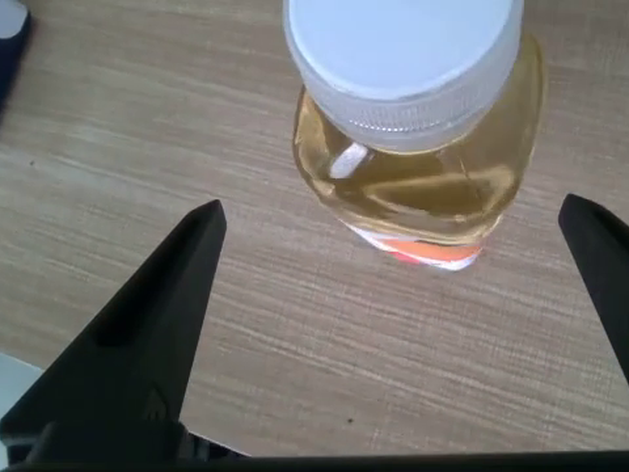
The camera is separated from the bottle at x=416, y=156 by 9 cm.
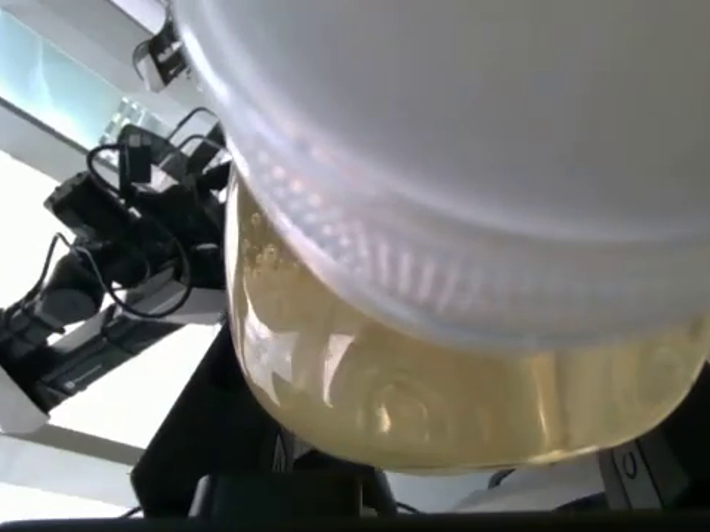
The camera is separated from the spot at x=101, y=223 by 54 cm.
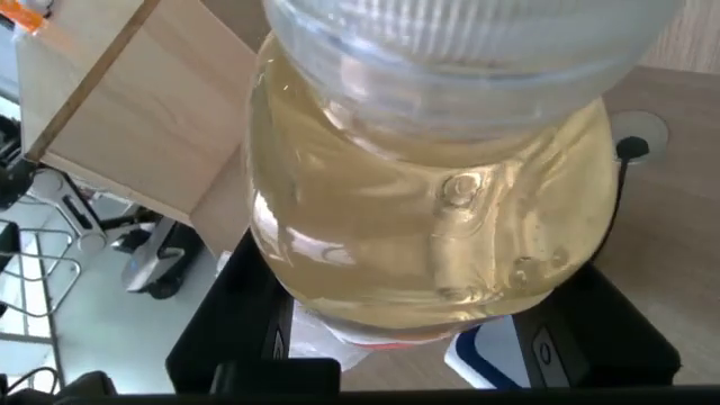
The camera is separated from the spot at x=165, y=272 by 181 cm.
